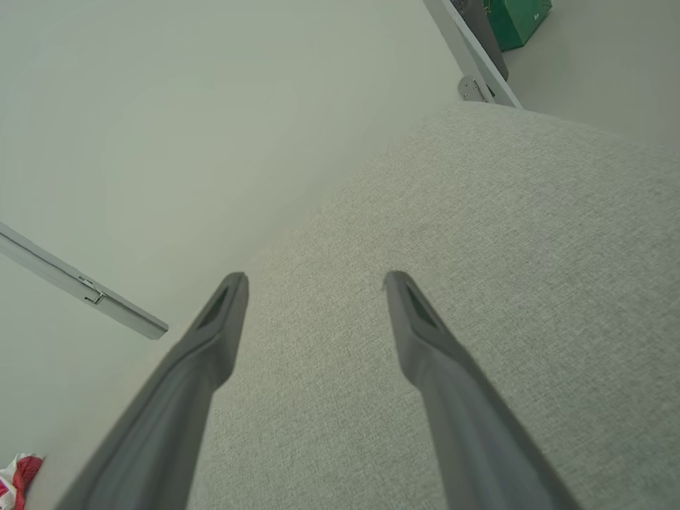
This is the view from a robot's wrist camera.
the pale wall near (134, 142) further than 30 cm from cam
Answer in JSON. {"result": true}
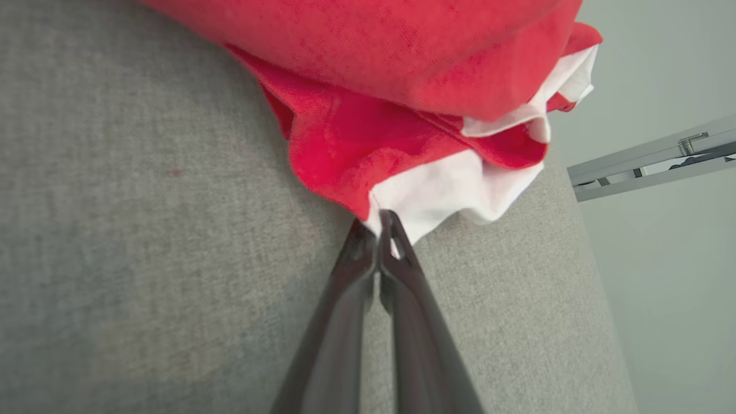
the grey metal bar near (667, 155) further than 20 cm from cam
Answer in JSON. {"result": true}
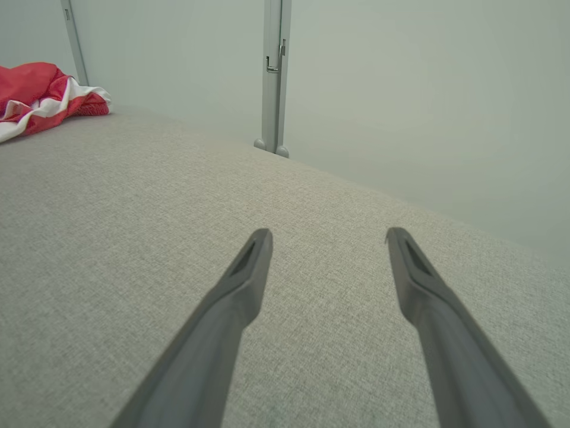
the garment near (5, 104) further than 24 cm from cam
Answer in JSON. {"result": true}
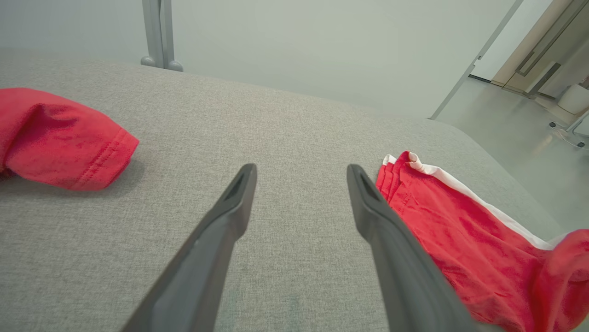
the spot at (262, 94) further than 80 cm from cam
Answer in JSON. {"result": false}
